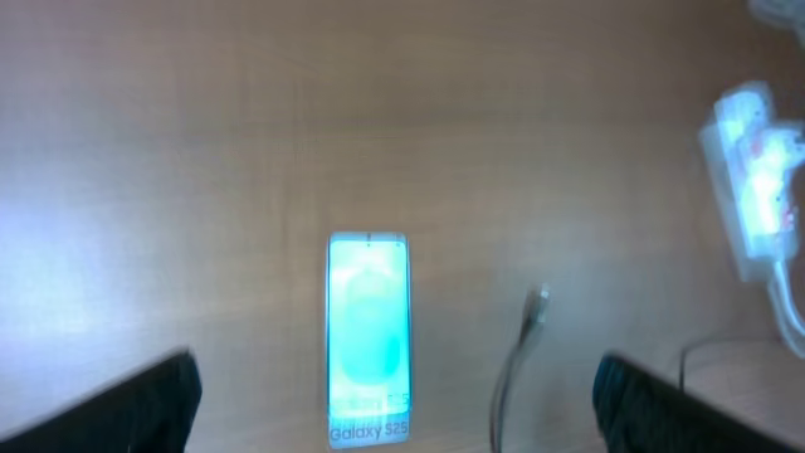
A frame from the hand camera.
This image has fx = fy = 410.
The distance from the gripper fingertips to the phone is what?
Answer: 25.4 cm
